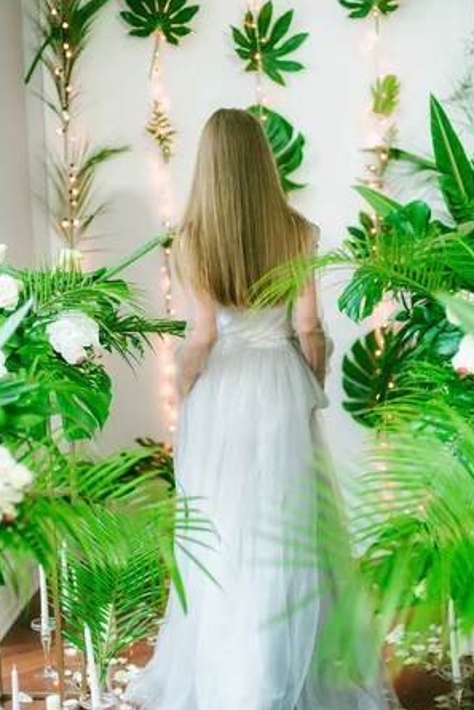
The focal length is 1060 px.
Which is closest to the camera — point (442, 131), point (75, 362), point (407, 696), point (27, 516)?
point (27, 516)

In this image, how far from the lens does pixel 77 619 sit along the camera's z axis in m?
2.79

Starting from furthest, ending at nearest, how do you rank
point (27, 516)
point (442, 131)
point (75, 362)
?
point (442, 131) > point (75, 362) > point (27, 516)

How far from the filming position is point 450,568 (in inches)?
48.2

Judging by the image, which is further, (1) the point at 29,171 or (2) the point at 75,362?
(1) the point at 29,171

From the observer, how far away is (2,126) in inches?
156

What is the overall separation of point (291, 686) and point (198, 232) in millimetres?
1190

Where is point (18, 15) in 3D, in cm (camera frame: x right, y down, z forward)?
(-86, -134, 422)

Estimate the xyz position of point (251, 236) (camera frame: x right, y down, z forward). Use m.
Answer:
(0.04, -0.30, 2.71)

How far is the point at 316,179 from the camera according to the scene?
168 inches

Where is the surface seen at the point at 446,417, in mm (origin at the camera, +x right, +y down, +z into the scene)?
(331, 99, 1679)

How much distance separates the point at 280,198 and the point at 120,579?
1069 millimetres

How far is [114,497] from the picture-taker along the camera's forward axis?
4.93ft

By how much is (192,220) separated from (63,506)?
1.36m

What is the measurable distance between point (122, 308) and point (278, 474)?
1.72 meters

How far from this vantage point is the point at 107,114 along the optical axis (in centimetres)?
432

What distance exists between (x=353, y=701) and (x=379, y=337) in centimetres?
181

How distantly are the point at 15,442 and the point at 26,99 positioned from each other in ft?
9.85

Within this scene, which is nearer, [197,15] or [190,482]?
[190,482]

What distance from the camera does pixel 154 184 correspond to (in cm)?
434

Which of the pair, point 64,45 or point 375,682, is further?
point 64,45

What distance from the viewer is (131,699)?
10.3 feet

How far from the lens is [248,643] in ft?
8.90
